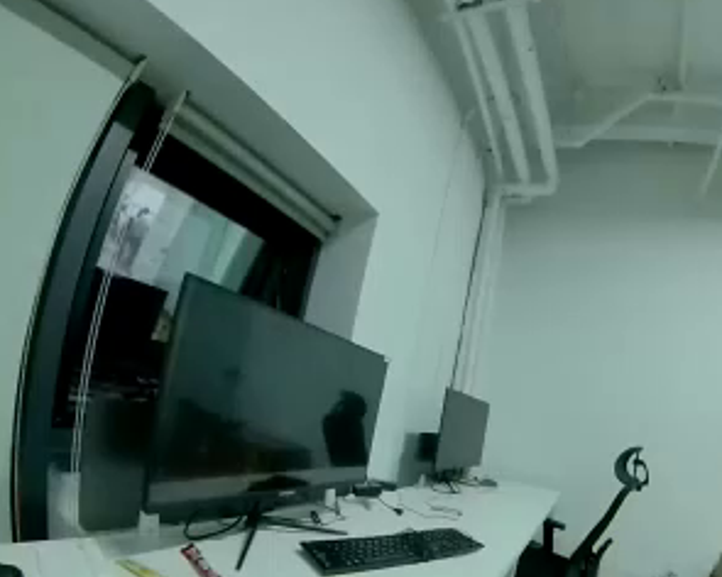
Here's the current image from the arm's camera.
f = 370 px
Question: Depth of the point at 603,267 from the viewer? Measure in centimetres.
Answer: Maybe 215.2 cm.

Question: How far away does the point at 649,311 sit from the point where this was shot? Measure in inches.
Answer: I'd estimate 74.3 in.

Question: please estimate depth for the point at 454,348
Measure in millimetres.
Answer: It's 2083 mm away.

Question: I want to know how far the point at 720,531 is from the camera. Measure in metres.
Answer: Estimated at 1.141 m.

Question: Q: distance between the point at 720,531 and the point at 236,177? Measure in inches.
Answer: Best guess: 112.3 in.

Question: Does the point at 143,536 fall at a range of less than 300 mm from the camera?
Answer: no

